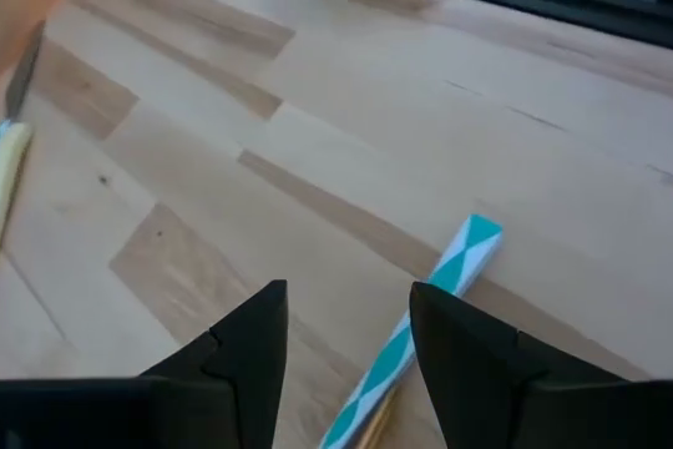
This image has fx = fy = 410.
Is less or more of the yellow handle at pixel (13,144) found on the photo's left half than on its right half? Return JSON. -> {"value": "more"}
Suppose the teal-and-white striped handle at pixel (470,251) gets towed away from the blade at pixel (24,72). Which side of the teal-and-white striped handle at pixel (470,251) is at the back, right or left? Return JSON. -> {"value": "left"}
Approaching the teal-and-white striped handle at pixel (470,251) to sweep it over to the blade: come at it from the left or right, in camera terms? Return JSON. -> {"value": "right"}
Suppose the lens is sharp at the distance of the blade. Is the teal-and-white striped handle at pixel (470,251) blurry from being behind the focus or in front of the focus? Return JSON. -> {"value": "in front of the focus"}
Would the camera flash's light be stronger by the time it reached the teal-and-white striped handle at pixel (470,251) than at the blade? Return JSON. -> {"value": "yes"}
